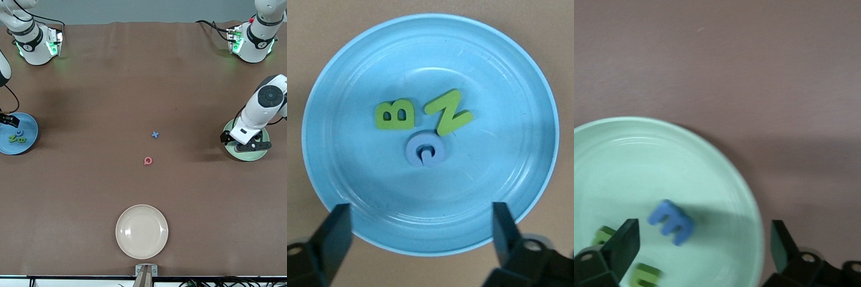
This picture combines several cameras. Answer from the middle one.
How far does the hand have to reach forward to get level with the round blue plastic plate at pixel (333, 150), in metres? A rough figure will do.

0.07 m

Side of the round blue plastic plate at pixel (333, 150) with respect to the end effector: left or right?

left

